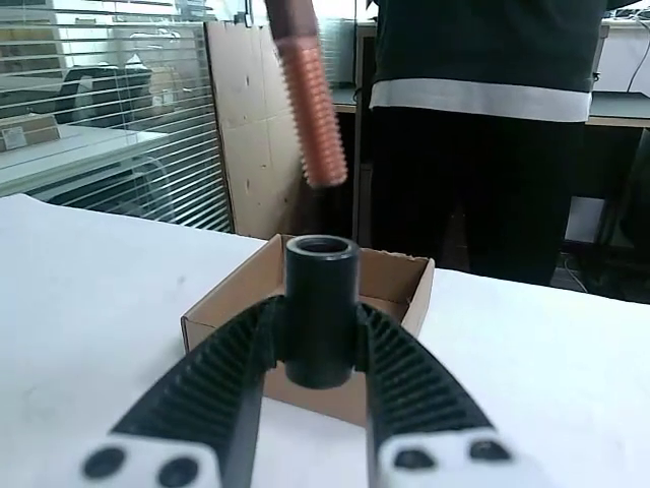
Measured from the camera, the black sleeve at [321, 295] is 13 cm away.
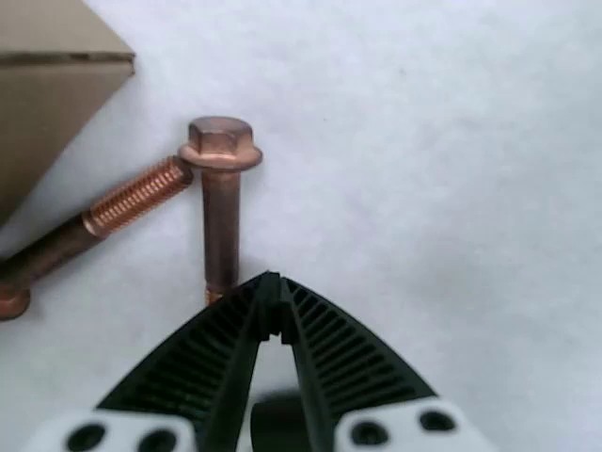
Measured from the camera, the cardboard box at [46, 93] is 8 cm away.
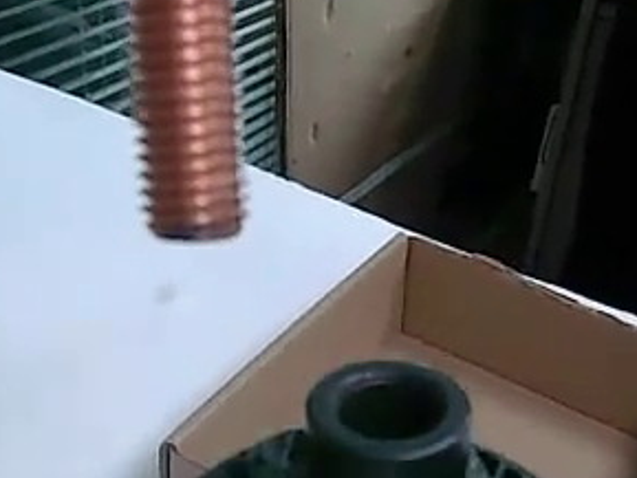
Measured from the camera, pixel [605, 329] is 38 cm away.
